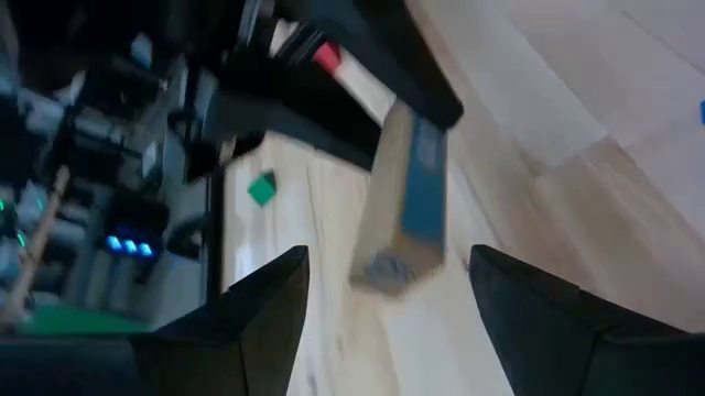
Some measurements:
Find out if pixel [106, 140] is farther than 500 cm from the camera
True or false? False.
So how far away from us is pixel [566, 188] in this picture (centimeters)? 19.6 cm.
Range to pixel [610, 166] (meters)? 0.184 m.
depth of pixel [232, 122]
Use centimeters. 13.7 cm.
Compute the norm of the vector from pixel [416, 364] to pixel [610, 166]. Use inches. 6.3 in.
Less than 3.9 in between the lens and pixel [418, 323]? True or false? False.
